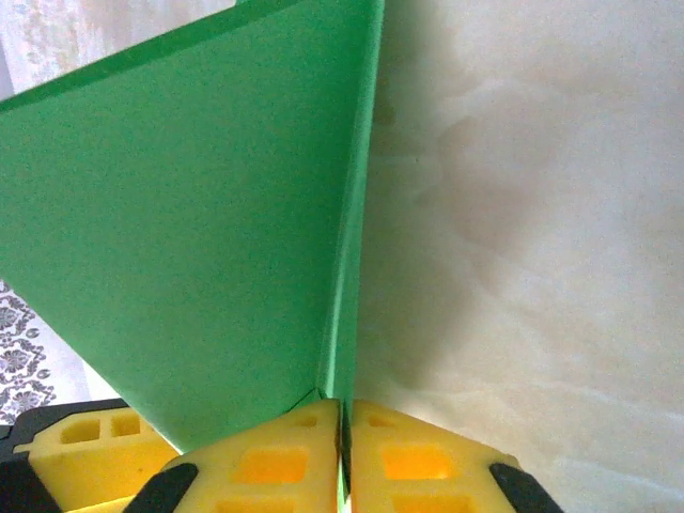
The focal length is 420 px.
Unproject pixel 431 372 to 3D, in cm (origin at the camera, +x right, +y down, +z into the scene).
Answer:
(2.0, 2.5, 9.5)

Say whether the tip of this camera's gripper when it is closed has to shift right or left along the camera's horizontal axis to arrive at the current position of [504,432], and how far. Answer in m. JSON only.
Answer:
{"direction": "right", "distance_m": 0.032}

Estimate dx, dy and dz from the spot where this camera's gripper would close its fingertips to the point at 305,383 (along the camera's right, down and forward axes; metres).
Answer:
(-0.011, 0.000, 0.028)

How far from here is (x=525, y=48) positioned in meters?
0.066

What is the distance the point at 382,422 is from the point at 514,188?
49 mm

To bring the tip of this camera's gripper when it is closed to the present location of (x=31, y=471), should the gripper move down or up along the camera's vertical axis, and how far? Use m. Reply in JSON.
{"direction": "down", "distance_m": 0.021}

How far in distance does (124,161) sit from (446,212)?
6.5 centimetres

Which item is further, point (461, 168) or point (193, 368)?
point (193, 368)

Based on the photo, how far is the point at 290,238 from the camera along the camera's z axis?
9.9 centimetres

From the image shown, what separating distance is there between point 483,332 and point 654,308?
29 millimetres

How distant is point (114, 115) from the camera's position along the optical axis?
80 mm

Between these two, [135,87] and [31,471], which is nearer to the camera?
[135,87]

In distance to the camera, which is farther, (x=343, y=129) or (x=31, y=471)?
(x=31, y=471)

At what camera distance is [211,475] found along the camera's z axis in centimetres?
6.1

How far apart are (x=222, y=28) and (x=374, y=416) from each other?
0.081 metres

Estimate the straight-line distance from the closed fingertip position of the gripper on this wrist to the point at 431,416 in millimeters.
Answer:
21

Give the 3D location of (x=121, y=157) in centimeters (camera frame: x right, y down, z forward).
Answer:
(-4.4, -2.1, 8.3)

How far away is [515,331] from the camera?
77 millimetres

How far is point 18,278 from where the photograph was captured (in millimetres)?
88

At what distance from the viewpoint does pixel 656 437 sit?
6.4cm

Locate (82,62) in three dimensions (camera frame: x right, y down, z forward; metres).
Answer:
(-0.157, -0.120, 0.251)

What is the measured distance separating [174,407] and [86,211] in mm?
60

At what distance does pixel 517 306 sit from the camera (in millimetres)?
76

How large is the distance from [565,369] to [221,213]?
0.243 feet

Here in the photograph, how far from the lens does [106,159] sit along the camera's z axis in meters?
0.082
